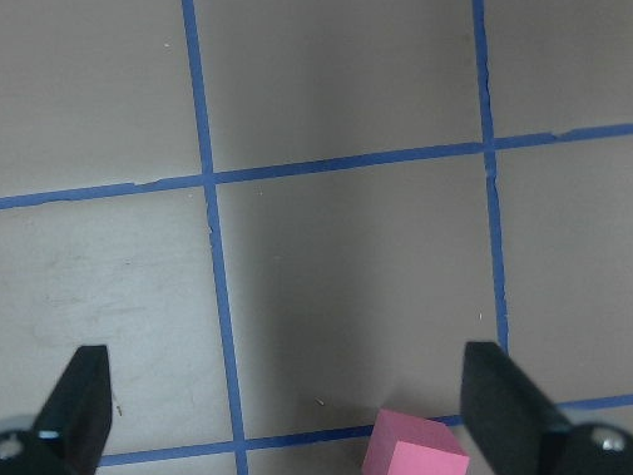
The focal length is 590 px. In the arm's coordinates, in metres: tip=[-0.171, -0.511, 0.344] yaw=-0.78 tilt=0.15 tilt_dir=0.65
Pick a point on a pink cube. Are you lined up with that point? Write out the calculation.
Pink cube: pixel (415, 463)
Spot straight below the gripper: (258, 234)
Gap right in the image: about 0.118 m
Gap up in the image: about -0.175 m
Image right, in the arm's axes = (cos(yaw), sin(yaw)) = (cos(-0.78), sin(-0.78)) = (0.711, -0.703)
Image up, in the arm's axes = (-sin(yaw), cos(yaw)) = (0.703, 0.711)
Move = gap right * image right + gap up * image up = 0.118 * (0.711, -0.703) + (-0.175) * (0.703, 0.711) = (-0.039, -0.207) m
Target = tip + move = (-0.171, -0.511) + (-0.039, -0.207) = (-0.210, -0.718) m
Distance to move = sqrt((-0.039)^2 + (-0.207)^2) = 0.211 m
Lined up (within 0.02 m)? 0.211 >= 0.02, so no
